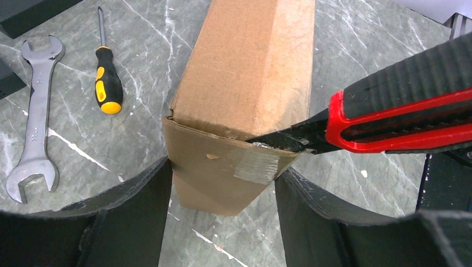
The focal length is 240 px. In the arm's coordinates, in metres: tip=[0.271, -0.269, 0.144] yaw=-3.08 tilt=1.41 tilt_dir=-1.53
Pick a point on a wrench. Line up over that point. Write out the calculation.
Wrench: pixel (35, 164)
Going straight down, the gripper lands at: (225, 163)
Error right in the picture: about -0.188 m
Error up in the picture: about 0.035 m
Picture right, in the arm's axes = (cos(yaw), sin(yaw)) = (cos(-3.08), sin(-3.08)) = (-0.998, -0.062)
Picture up, in the arm's axes = (-sin(yaw), cos(yaw)) = (0.062, -0.998)
Move = error right * picture right + error up * picture up = -0.188 * (-0.998, -0.062) + 0.035 * (0.062, -0.998) = (0.190, -0.023) m
Target = tip + move = (0.271, -0.269) + (0.190, -0.023) = (0.461, -0.292) m
Distance to move = sqrt(0.190^2 + (-0.023)^2) = 0.191 m
Lined up before the move (within 0.02 m)? 0.191 >= 0.02, so no
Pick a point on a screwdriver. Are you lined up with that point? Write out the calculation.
Screwdriver: pixel (108, 87)
Going straight down, the gripper lands at: (225, 163)
Error right in the picture: about -0.132 m
Error up in the picture: about 0.124 m
Picture right, in the arm's axes = (cos(yaw), sin(yaw)) = (cos(-3.08), sin(-3.08)) = (-0.998, -0.062)
Picture up, in the arm's axes = (-sin(yaw), cos(yaw)) = (0.062, -0.998)
Move = error right * picture right + error up * picture up = -0.132 * (-0.998, -0.062) + 0.124 * (0.062, -0.998) = (0.139, -0.116) m
Target = tip + move = (0.271, -0.269) + (0.139, -0.116) = (0.410, -0.385) m
Distance to move = sqrt(0.139^2 + (-0.116)^2) = 0.181 m
Lined up (within 0.02 m)? 0.181 >= 0.02, so no
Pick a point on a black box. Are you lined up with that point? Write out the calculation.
Black box: pixel (23, 13)
Going straight down, the gripper lands at: (225, 163)
Error right in the picture: about -0.269 m
Error up in the picture: about 0.235 m
Picture right, in the arm's axes = (cos(yaw), sin(yaw)) = (cos(-3.08), sin(-3.08)) = (-0.998, -0.062)
Picture up, in the arm's axes = (-sin(yaw), cos(yaw)) = (0.062, -0.998)
Move = error right * picture right + error up * picture up = -0.269 * (-0.998, -0.062) + 0.235 * (0.062, -0.998) = (0.283, -0.218) m
Target = tip + move = (0.271, -0.269) + (0.283, -0.218) = (0.554, -0.487) m
Distance to move = sqrt(0.283^2 + (-0.218)^2) = 0.357 m
Lined up (within 0.02 m)? 0.357 >= 0.02, so no
